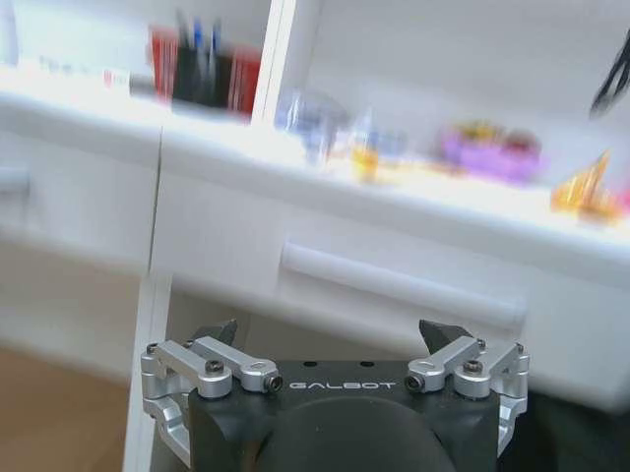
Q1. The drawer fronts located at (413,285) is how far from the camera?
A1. About 0.343 m.

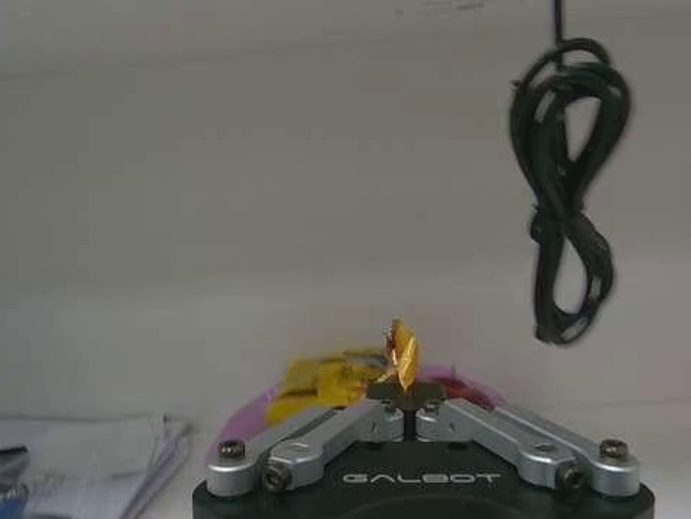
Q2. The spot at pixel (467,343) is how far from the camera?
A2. About 0.497 m.

